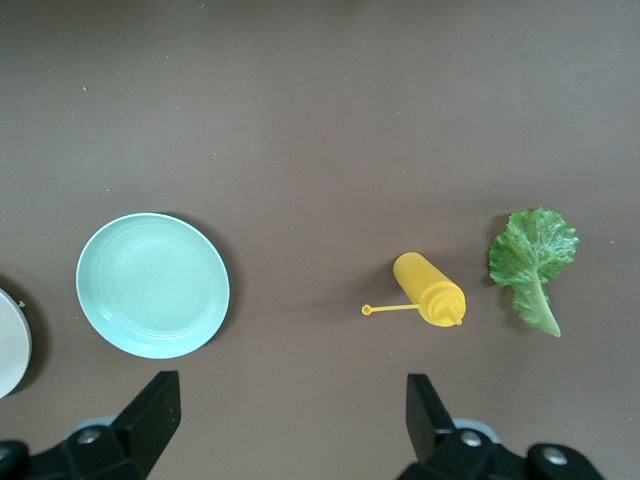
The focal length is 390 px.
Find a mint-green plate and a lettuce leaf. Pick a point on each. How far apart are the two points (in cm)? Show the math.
Mint-green plate: pixel (152, 279), depth ≈ 52.0 cm
Lettuce leaf: pixel (530, 254), depth ≈ 50.4 cm
Difference across the image ≈ 50.3 cm
Depth difference = 52.0 − 50.4 = 1.6 cm
Distance = √(difference across the image² + depth difference²) = √(50.3² + 1.6²) = 50.3 cm
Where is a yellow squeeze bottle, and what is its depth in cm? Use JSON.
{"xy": [436, 297], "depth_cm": 38.4}
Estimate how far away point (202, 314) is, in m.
0.527
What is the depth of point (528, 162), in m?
0.502
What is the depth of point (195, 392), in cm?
56.1
